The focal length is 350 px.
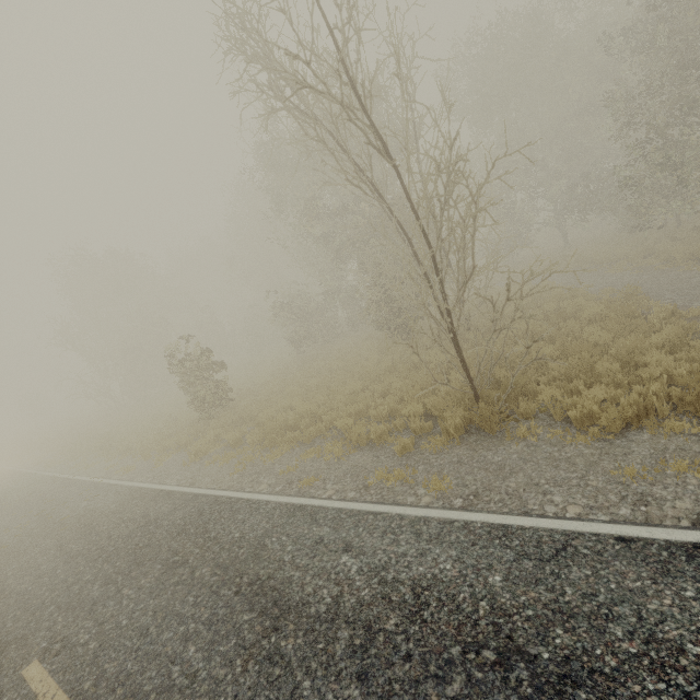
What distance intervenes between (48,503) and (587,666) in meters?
15.0

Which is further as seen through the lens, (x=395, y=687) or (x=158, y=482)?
(x=158, y=482)

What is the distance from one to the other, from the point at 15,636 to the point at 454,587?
683cm

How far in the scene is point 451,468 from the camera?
19.9 ft

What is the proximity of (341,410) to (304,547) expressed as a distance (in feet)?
18.8

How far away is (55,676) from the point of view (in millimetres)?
4395

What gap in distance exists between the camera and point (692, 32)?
12406 mm

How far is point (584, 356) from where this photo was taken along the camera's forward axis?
7.26 m

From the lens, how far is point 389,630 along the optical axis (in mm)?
3482

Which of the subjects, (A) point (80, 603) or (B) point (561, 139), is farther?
(B) point (561, 139)

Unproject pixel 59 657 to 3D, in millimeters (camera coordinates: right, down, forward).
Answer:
(-3879, 4113, 4676)

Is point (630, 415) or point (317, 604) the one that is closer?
point (317, 604)

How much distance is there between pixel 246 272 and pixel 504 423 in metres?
31.1

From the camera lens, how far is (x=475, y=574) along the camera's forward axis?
377 cm

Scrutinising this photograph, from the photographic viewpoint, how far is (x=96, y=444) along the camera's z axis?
54.9 feet

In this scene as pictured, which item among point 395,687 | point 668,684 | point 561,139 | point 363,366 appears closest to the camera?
point 668,684

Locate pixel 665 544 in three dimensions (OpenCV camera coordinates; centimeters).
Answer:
(308, 189, 342)

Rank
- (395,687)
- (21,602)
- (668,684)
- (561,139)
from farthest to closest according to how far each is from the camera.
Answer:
(561,139) → (21,602) → (395,687) → (668,684)

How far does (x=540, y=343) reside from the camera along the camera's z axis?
941 centimetres

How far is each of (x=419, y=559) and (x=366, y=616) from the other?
0.88 m

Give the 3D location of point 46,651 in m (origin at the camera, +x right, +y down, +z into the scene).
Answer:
(-4.23, 4.20, 4.88)

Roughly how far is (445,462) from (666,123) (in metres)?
16.1

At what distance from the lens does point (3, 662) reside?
4977 millimetres
